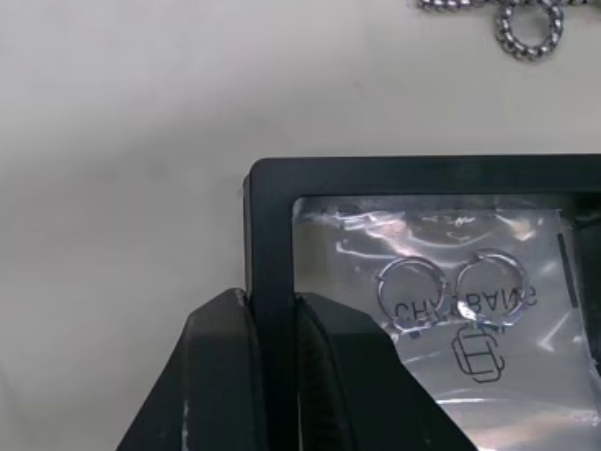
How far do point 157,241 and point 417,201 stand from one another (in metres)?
0.04

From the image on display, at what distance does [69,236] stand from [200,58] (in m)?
0.04

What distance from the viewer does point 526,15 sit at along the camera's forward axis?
130mm

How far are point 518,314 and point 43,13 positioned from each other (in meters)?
0.10

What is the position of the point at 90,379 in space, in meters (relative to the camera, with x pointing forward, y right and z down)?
(0.105, -0.036, 0.027)

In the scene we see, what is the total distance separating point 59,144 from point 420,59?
0.231 feet

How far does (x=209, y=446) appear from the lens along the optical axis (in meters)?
0.06

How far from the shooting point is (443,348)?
106 millimetres

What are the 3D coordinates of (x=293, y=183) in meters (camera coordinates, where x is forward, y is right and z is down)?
(0.101, -0.001, -0.006)

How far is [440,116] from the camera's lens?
0.408ft

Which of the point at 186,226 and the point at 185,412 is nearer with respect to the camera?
the point at 185,412

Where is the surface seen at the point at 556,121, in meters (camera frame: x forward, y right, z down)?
(0.127, 0.048, -0.019)

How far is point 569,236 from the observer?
0.11 meters

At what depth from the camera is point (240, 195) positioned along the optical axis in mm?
115

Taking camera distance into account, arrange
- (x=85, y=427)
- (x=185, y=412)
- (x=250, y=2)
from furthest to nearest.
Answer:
(x=250, y=2)
(x=85, y=427)
(x=185, y=412)

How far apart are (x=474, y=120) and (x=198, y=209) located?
5.5 cm

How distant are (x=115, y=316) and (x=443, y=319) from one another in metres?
0.06

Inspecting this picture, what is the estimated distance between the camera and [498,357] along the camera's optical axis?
0.349 feet

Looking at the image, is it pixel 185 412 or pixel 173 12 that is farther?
pixel 173 12

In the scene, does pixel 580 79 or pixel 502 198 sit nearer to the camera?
pixel 502 198

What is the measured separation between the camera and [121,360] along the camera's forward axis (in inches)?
4.20

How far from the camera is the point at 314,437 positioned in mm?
81

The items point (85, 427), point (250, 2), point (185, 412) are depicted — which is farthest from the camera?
point (250, 2)
